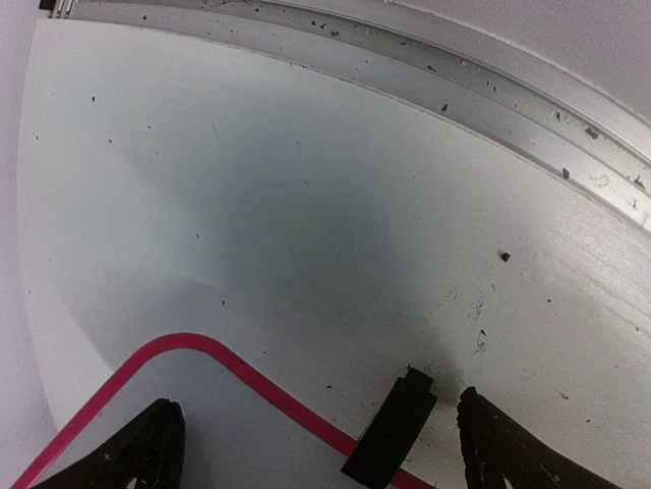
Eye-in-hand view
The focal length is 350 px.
Give me the depth of the black clip at (392, 428).
a) 159 millimeters
b) 69 millimeters
c) 45 millimeters
d) 104 millimeters
d) 104 millimeters
What's the camera's distance to the spot at (219, 236)?
a) 135 millimeters
b) 65 millimeters
a) 135 millimeters
How far back from the lens is the spot at (566, 205)?
a) 45 millimeters
b) 27 millimeters
c) 75 millimeters
d) 17 millimeters
c) 75 millimeters
I'd like the distance from the camera to the spot at (545, 221).
a) 79 millimeters
b) 20 millimeters
c) 40 millimeters
a) 79 millimeters
how far away is the spot at (184, 272) from the camera in this shot
a) 264 millimeters
b) 151 millimeters
c) 459 millimeters
d) 800 millimeters
b) 151 millimeters
